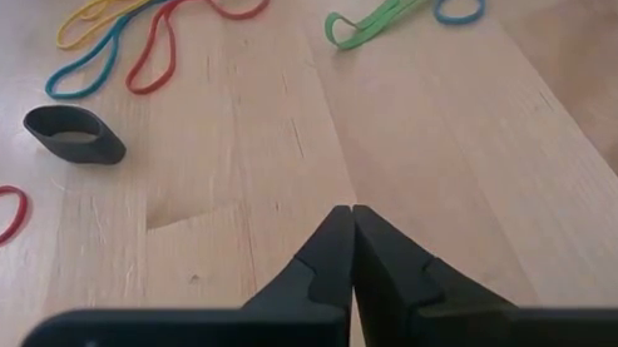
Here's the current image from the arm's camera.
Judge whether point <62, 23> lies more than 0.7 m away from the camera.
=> no
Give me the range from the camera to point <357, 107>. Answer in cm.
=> approximately 19.2 cm
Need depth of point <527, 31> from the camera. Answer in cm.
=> approximately 19.1 cm
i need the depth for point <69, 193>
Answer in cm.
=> approximately 20.8 cm
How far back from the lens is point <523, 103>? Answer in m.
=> approximately 0.171 m
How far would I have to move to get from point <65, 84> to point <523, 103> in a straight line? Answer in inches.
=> approximately 10.3 in
